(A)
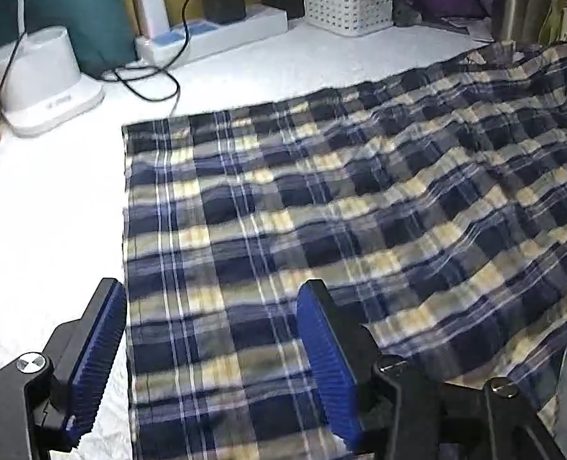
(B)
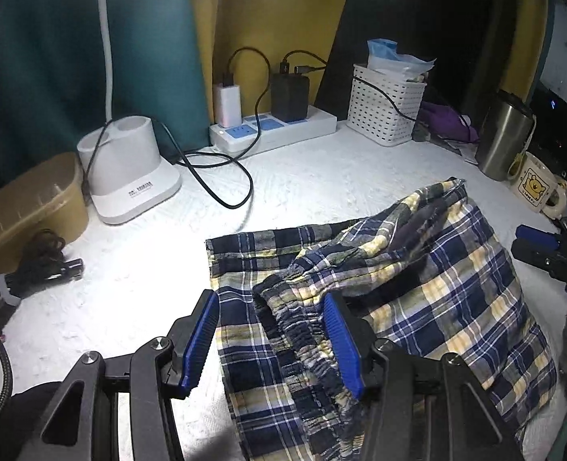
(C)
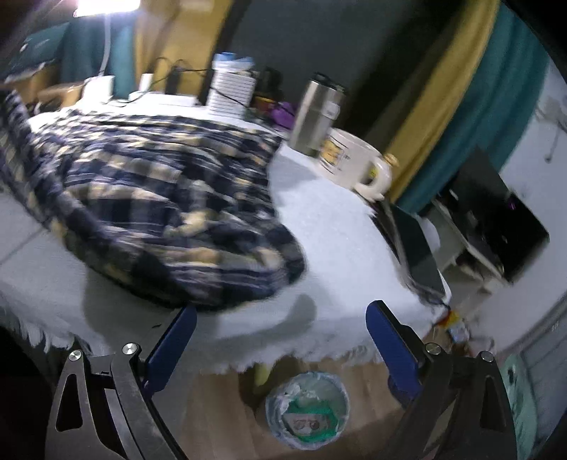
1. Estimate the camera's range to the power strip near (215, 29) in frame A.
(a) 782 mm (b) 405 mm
(b)
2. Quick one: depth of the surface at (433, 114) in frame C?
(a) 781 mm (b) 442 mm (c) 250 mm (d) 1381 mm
(b)
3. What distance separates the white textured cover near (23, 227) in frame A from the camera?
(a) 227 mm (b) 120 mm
(a)
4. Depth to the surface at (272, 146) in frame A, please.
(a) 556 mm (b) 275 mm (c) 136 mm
(b)
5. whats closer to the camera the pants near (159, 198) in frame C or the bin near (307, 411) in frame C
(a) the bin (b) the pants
(b)
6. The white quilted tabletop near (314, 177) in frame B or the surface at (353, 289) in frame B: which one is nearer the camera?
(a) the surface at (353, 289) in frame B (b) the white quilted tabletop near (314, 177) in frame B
(a)
